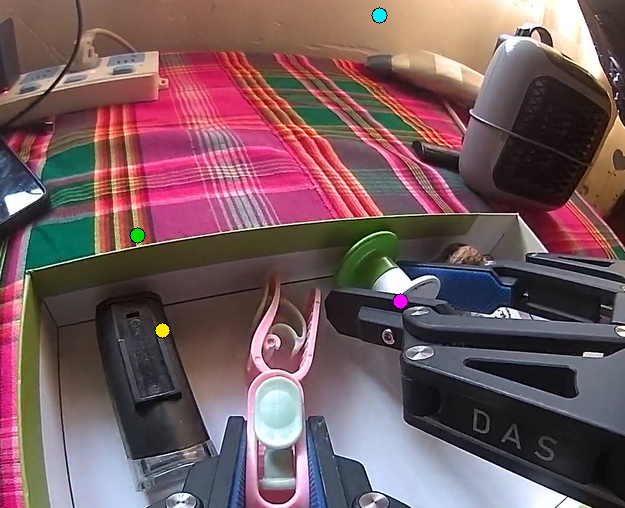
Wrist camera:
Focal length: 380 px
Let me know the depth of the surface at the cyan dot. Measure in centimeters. 45.7 cm
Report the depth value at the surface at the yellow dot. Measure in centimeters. 11.9 cm
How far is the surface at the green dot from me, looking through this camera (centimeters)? 17.2 cm
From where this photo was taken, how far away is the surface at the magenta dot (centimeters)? 12.4 cm
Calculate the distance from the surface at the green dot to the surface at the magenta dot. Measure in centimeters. 12.5 cm
